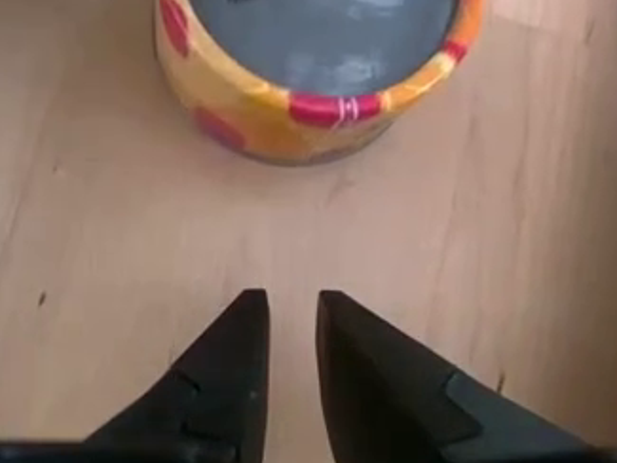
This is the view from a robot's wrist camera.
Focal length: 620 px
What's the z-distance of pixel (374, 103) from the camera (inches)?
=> About 4.4 in.
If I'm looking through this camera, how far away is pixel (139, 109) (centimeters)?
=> About 13.6 cm.
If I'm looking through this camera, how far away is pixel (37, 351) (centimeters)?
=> About 12.5 cm.
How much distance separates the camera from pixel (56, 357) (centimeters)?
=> About 12.5 cm.
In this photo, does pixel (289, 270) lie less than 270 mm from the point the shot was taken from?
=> Yes.
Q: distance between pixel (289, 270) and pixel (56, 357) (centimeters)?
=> About 5.4 cm.
